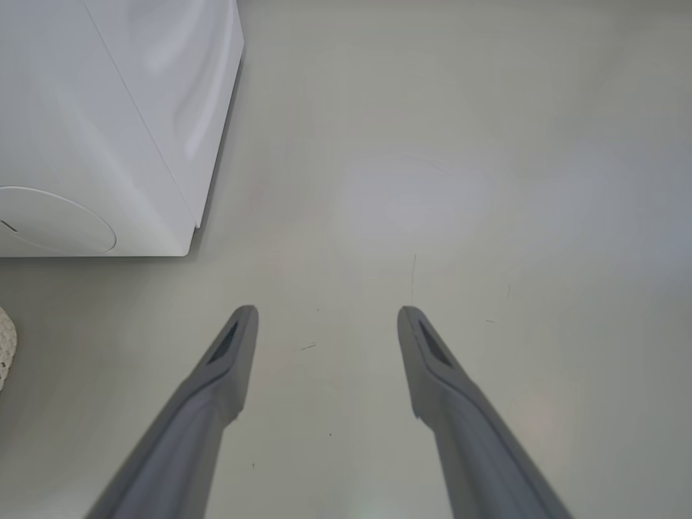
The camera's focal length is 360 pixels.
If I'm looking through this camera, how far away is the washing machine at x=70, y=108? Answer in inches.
~7.5 in
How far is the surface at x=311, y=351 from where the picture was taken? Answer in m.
~0.318 m
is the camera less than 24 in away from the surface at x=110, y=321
yes
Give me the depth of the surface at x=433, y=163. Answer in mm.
~432 mm
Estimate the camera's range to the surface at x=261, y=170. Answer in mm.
~427 mm
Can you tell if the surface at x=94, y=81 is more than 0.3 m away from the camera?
no
